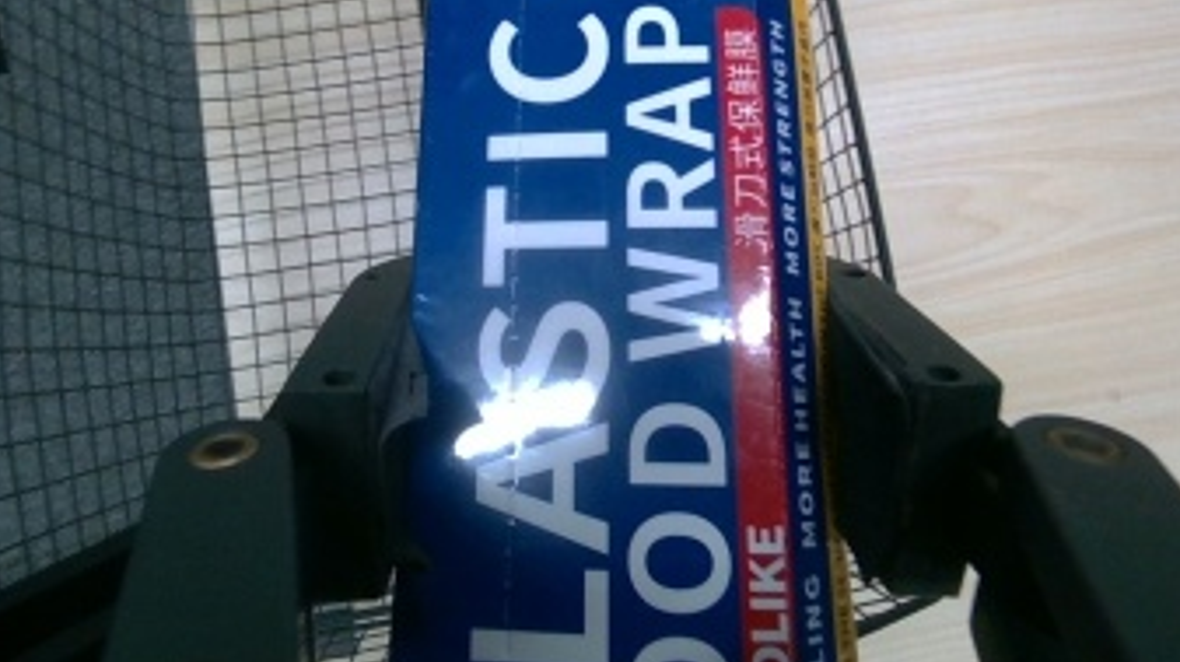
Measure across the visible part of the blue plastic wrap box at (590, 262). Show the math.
Real size: about 4.4 cm
Opposite edges: (414, 262), (807, 262)
Size in pixels = 807 - 414 = 393 px
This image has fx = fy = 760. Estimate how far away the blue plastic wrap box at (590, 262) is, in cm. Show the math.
Distance = focal length * real size / size in pixels = 760 * 4.4 / 393 = 8.5 cm
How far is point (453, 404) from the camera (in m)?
0.084
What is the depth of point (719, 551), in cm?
7.7
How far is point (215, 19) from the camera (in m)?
0.372
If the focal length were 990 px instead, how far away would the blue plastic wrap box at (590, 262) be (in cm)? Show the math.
Distance = focal length * real size / size in pixels = 990 * 4.4 / 393 = 11.1 cm
